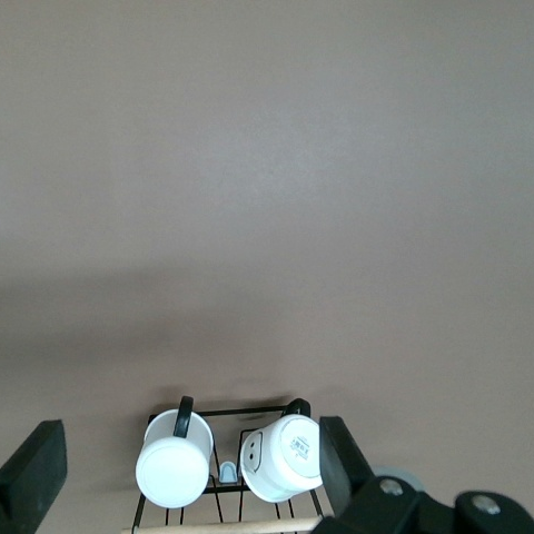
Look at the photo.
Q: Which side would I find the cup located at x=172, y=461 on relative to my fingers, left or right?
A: left
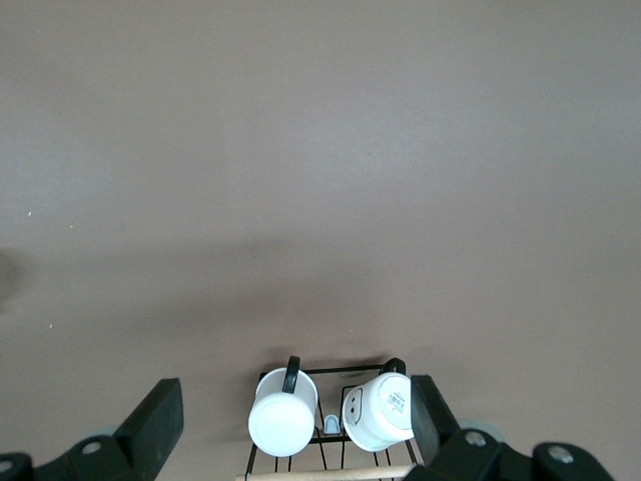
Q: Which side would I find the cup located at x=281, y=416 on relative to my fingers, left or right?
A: left
